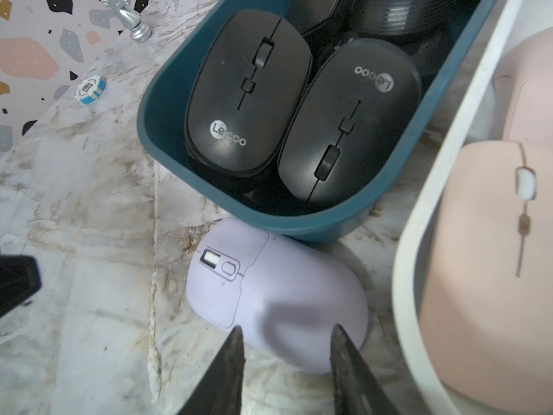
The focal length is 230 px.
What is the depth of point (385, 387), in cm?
11.7
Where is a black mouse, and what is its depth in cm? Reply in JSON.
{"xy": [363, 95], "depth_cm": 11.6}
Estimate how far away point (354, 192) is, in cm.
12.0
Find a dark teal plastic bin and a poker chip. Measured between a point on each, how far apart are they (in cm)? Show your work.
Dark teal plastic bin: at (324, 227), depth ~ 8.8 cm
Poker chip: at (91, 88), depth ~ 29.5 cm
Offset across the image ~ 30.2 cm
Depth offset = 29.5 - 8.8 = 20.7 cm
Straight-line distance = sqrt(offset across the image**2 + depth offset**2) = sqrt(30.2**2 + 20.7**2) = 36.6 cm
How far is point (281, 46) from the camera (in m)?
0.126
